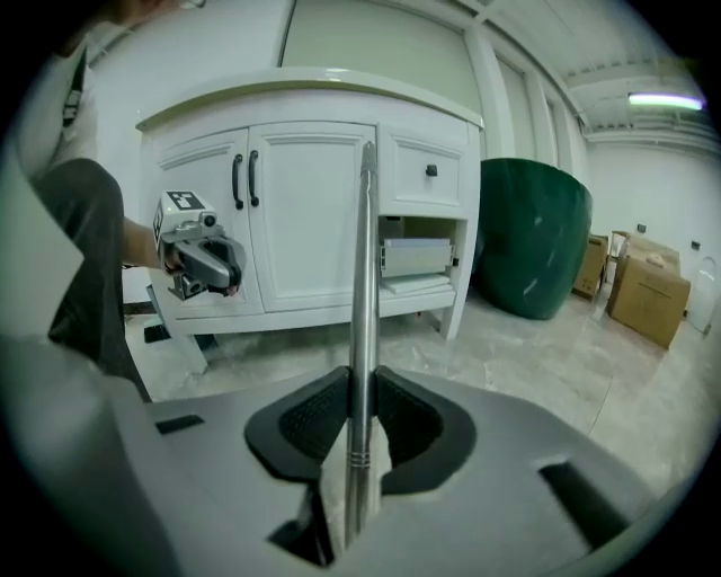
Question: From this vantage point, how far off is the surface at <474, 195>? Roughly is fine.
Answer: approximately 43 cm

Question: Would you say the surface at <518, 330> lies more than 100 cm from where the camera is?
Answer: no

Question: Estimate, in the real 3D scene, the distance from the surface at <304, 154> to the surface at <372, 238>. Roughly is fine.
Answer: approximately 32 cm

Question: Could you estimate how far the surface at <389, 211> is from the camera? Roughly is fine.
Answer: approximately 38 cm

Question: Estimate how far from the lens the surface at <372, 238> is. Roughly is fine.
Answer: approximately 14 cm

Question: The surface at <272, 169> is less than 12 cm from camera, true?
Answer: no

